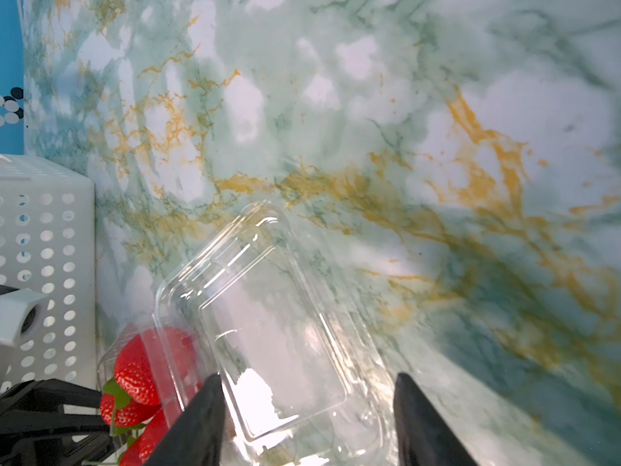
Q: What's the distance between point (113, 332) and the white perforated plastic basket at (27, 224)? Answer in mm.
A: ~108 mm
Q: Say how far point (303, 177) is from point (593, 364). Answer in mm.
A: ~101 mm
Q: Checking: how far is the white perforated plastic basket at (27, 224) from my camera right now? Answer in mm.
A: ~253 mm
